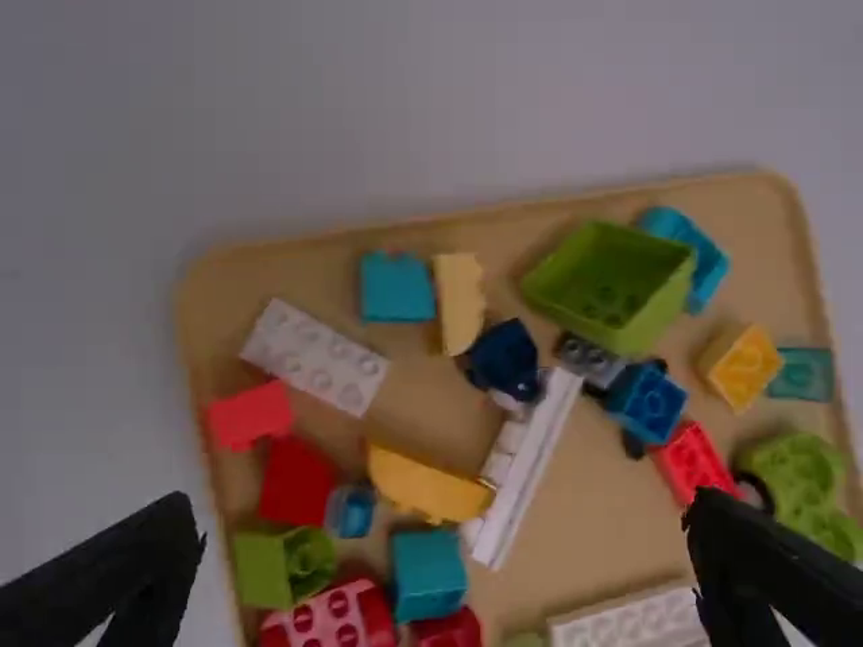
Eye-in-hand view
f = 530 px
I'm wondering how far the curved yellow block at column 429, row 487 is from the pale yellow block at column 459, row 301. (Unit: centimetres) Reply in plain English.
In the real scene, the pale yellow block at column 459, row 301 and the curved yellow block at column 429, row 487 are separated by 8.7 centimetres, point to point.
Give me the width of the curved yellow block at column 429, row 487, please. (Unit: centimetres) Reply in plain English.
The true width of the curved yellow block at column 429, row 487 is 2.2 centimetres.
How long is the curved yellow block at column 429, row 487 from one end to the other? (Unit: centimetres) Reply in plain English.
The longest measurement of the curved yellow block at column 429, row 487 is around 5.9 centimetres.
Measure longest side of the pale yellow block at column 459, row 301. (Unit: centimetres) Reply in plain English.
Based on the photo, the length of the pale yellow block at column 459, row 301 is estimated at 4.6 centimetres.
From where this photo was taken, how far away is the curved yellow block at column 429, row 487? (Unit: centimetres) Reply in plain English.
From the lens, the curved yellow block at column 429, row 487 is about 23.9 centimetres away.
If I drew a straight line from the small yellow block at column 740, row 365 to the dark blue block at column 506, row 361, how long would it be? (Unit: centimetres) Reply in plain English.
The segment joining the small yellow block at column 740, row 365 and the dark blue block at column 506, row 361 has a length of 15.3 centimetres.
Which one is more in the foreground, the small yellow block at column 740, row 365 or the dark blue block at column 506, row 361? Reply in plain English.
From the camera's viewpoint, the closer of the small yellow block at column 740, row 365 and the dark blue block at column 506, row 361 is the dark blue block.
